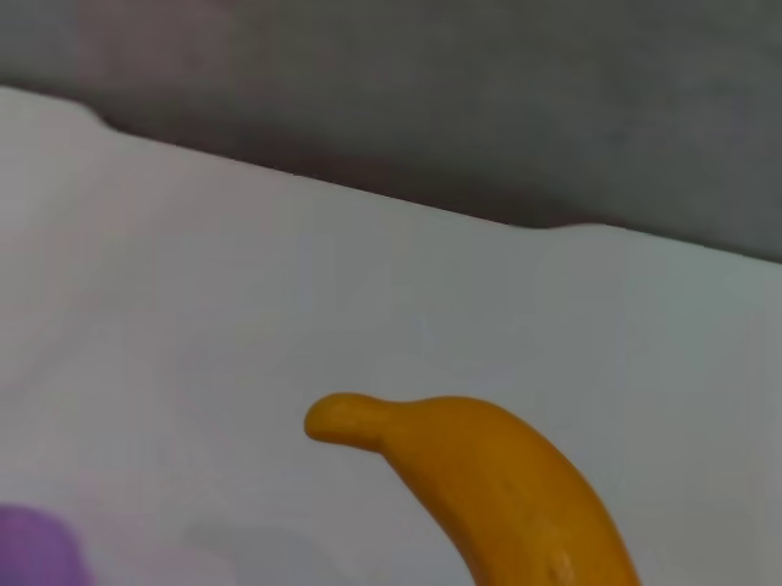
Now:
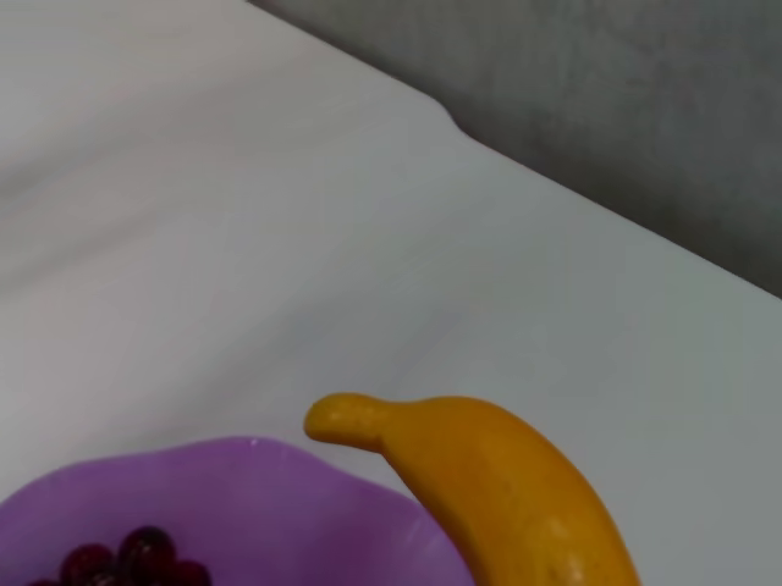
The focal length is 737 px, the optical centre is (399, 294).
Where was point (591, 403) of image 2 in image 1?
[240, 353]
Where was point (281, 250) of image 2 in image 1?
out of view
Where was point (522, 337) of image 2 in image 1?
[167, 313]
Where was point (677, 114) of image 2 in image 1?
[268, 61]
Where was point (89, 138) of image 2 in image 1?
out of view
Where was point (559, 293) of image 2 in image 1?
[202, 261]
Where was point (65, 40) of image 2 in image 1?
out of view
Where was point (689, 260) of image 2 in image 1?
[326, 194]
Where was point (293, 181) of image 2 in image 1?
out of view
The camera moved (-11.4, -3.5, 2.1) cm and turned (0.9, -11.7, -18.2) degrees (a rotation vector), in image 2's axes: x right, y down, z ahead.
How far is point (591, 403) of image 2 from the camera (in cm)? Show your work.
Same point in image 1: (240, 353)
Lens distortion: small
With the camera's turn undone = (240, 353) rotated by (-0.9, 11.7, 18.2) degrees = (378, 335)
Parallax in x = 378 - 591 = -213 px
Pixels from centre = 378 - 399 = -21 px
Depth = (focal length * move right - pixels from centre * move ahead) / parallax = (737 * (-11.4) - (-21) * 2.1) / (-213) = (-8401.8 - (-44.1)) / (-213) = -8357.7 / (-213) = 39.2 cm
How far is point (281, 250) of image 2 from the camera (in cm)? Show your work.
Same point in image 1: out of view, so can't triangulate
Estimated depth: about 45.3 cm
